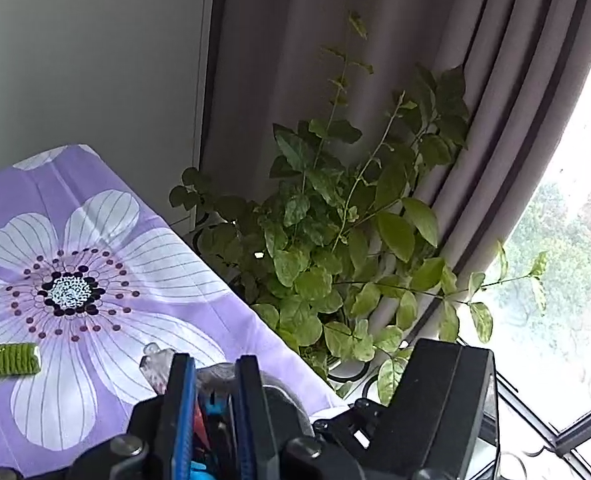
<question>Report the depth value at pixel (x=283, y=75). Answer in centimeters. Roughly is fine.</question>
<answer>73 centimeters.</answer>
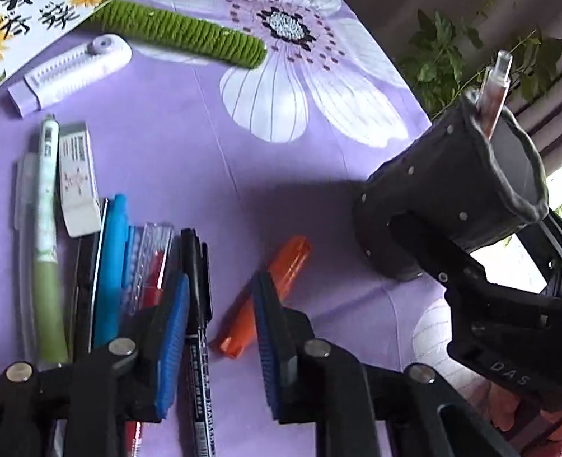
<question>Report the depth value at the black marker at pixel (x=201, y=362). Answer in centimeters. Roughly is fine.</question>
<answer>13 centimeters.</answer>
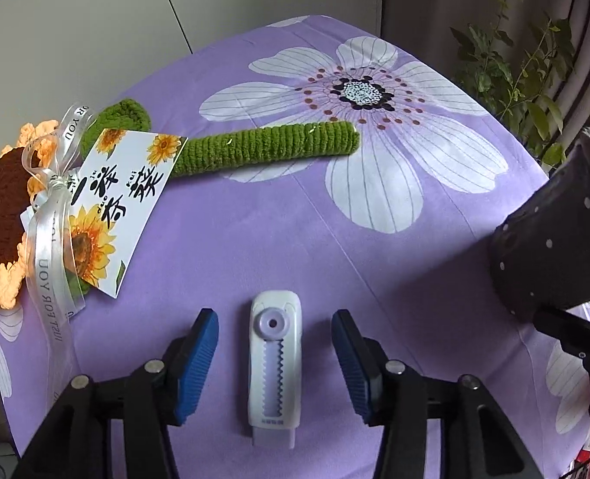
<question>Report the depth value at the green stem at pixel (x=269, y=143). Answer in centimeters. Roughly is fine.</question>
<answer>15 centimeters.</answer>
